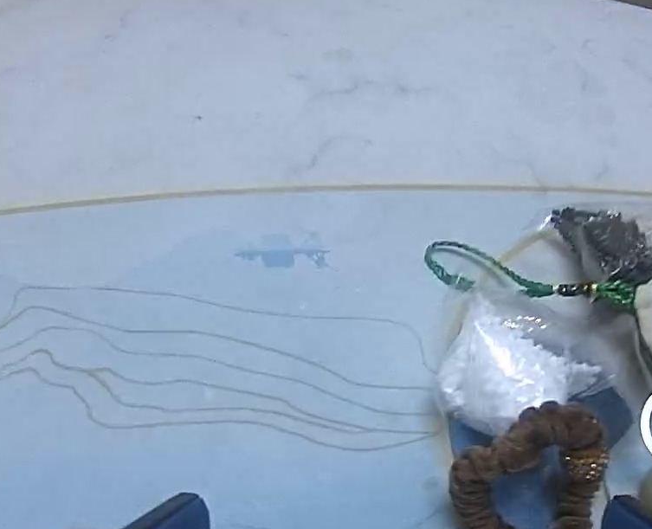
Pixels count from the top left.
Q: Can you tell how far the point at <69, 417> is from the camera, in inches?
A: roughly 7.9in
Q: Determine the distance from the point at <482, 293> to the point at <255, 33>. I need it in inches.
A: roughly 9.8in
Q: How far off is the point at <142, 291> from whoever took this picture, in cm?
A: roughly 24.1cm
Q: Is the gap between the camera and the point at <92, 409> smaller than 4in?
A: no
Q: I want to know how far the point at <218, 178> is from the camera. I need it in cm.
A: roughly 29.1cm
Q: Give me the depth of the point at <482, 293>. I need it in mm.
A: roughly 243mm
